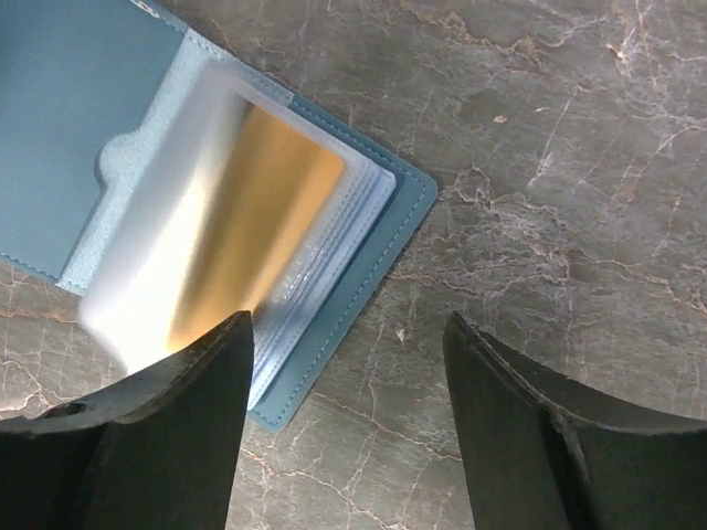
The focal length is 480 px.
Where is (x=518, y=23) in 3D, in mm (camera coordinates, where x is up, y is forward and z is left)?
(74, 146, -51)

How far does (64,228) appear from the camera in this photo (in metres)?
0.172

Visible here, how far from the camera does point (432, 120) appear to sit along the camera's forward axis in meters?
0.153

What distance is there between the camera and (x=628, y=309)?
0.470ft

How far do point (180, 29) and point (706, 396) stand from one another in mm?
199

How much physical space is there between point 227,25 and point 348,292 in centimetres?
10.2

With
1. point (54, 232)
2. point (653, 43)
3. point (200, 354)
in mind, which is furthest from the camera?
point (54, 232)

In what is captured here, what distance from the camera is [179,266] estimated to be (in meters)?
0.166

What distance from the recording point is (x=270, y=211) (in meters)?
0.154

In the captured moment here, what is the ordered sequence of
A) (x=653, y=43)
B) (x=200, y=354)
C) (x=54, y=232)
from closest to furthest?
(x=200, y=354) → (x=653, y=43) → (x=54, y=232)

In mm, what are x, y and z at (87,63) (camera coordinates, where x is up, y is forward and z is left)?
(67, 158, 88)

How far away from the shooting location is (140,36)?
15.6 centimetres

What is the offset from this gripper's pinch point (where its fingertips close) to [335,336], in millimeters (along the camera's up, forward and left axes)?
(-7, 14, 5)

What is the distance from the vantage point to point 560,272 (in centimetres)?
14.7

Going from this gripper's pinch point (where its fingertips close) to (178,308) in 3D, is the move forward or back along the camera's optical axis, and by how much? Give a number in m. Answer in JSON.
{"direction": "forward", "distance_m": 0.020}

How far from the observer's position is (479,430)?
10.7 centimetres

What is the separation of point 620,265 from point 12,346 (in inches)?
9.04

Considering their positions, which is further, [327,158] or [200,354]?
[327,158]

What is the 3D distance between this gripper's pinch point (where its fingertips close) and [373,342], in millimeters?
17

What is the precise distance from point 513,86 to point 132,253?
13.9cm

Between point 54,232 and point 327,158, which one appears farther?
point 54,232

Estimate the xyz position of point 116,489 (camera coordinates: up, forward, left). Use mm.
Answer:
(-30, 63, 31)

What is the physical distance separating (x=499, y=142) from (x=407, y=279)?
0.052 meters

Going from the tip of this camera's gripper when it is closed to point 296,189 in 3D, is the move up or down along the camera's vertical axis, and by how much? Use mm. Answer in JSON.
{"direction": "up", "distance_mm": 41}

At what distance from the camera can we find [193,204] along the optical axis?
0.158 m

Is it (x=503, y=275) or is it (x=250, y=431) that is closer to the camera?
(x=503, y=275)
